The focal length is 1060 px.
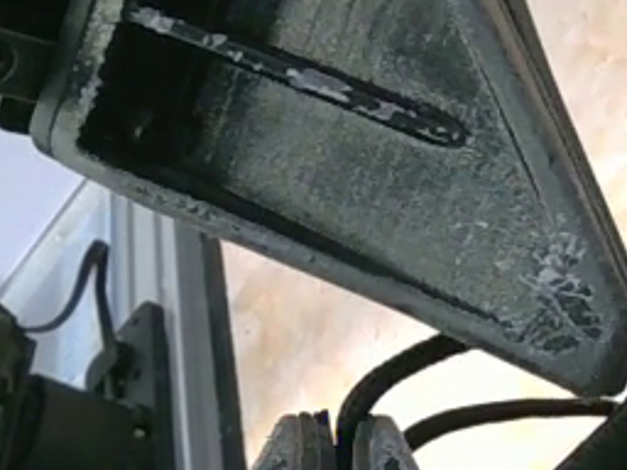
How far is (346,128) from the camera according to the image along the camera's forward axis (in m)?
0.146

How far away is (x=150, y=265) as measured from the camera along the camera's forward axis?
629 millimetres

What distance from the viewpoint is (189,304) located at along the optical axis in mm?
568

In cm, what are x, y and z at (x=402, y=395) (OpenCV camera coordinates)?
(3.4, 6.1, 39.6)

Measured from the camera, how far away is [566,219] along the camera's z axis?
13.0 centimetres

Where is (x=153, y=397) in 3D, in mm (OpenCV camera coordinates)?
(-80, 83, 536)

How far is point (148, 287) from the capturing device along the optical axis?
2.028 ft

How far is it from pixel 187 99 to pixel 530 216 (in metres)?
0.054

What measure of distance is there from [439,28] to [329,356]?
1.040 ft

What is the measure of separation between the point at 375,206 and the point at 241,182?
22 millimetres

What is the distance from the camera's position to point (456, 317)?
0.136 meters

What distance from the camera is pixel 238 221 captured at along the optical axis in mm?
146

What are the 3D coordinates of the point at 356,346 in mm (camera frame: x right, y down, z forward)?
(18, 46, 434)

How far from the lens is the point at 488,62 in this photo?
5.31 inches

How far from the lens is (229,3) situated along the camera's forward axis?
155mm
